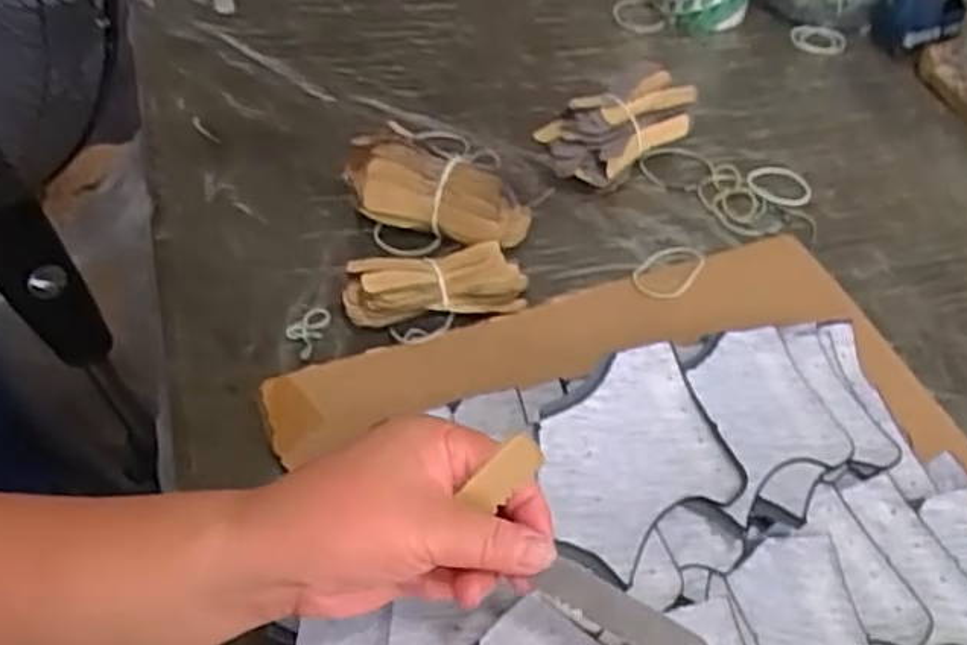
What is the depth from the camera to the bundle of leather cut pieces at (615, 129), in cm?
63.8
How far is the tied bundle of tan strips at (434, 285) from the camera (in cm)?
53.3
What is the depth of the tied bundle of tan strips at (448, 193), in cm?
56.9
